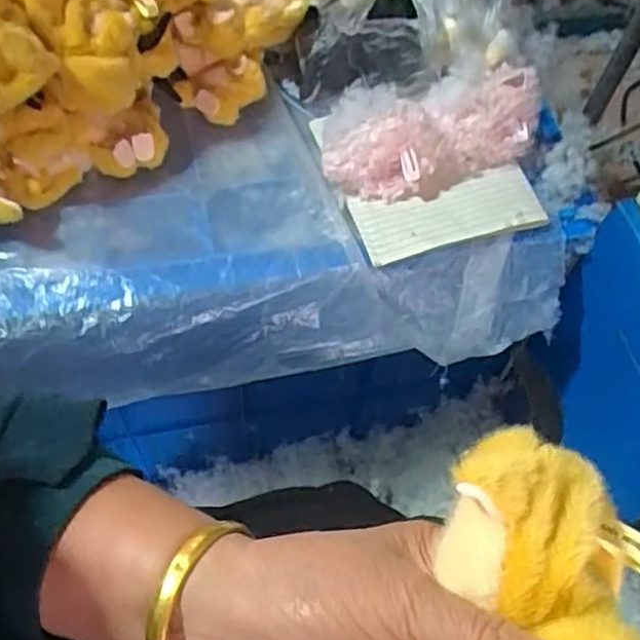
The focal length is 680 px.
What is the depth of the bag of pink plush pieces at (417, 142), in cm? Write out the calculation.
Edge pixels: (320, 156), (538, 121)
Real span ≈ 20.0 cm
Span in pixels = √((538 - 320)² + (156 - 121)²) = 221 px
Distance from the camera = focal length · real span / span in pixels = 680 · 20.0 / 221 = 61.5 cm
